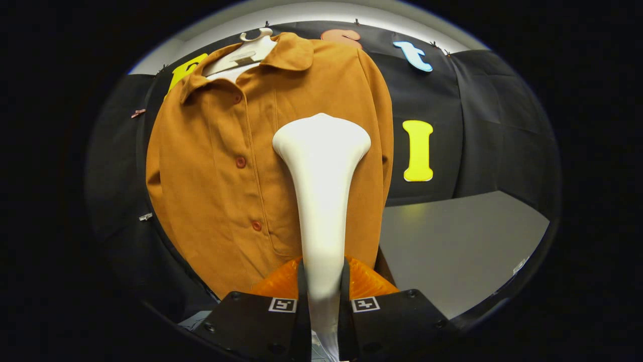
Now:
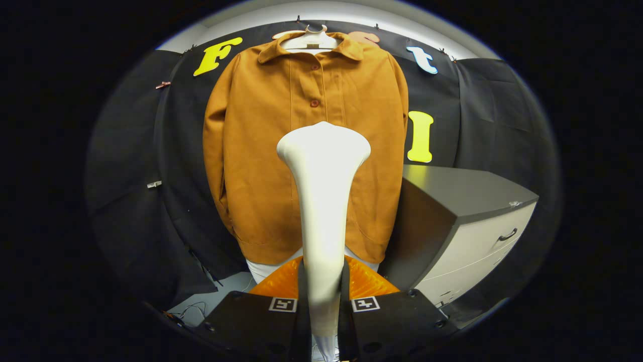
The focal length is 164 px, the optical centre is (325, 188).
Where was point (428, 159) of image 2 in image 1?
[428, 176]
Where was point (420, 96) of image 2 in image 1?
[414, 101]
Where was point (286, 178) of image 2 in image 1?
[233, 254]
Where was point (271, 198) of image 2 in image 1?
[226, 270]
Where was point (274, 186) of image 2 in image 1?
[225, 260]
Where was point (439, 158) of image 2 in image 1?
[441, 174]
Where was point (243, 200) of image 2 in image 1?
[203, 268]
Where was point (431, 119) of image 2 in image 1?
[430, 128]
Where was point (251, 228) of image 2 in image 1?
[220, 290]
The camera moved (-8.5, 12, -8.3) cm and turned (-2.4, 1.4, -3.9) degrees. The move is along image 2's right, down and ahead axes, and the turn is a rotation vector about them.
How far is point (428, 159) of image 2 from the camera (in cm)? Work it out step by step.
In image 1: (428, 176)
Lens distortion: too large to triangulate
Depth by eye ≈ 76.7 cm
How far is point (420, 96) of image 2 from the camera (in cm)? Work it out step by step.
In image 1: (414, 101)
Lens distortion: too large to triangulate
Depth by eye ≈ 62.9 cm
